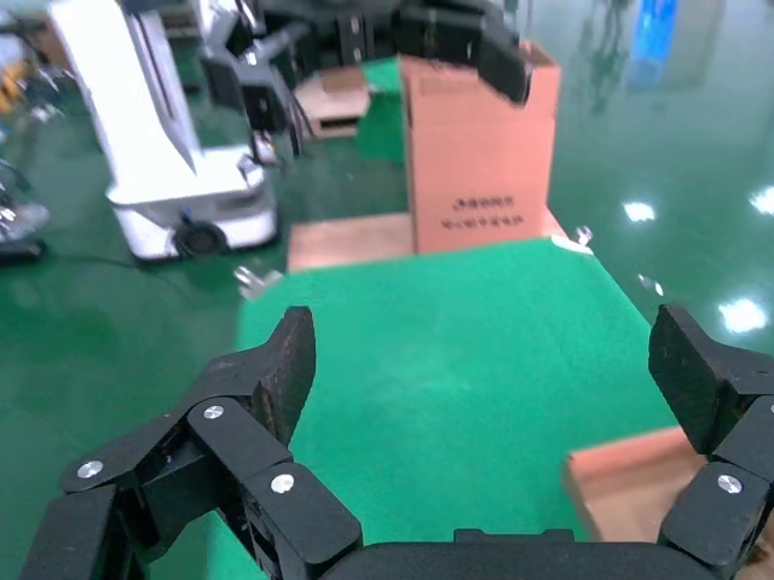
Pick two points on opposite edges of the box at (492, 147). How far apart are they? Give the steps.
Real size ≈ 38.6 cm
Endpoints: (406, 156), (552, 141)
Size in pixels = √((552 − 406)² + (156 − 141)²) = 147 px
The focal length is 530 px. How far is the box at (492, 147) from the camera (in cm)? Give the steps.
Depth = focal length × real size / size in pixels = 530 × 38.6 / 147 = 139.2 cm
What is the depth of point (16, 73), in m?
3.40
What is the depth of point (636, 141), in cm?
258.1
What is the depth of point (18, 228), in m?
2.13
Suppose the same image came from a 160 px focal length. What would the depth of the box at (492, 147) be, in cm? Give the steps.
Depth = focal length × real size / size in pixels = 160 × 38.6 / 147 = 42.0 cm
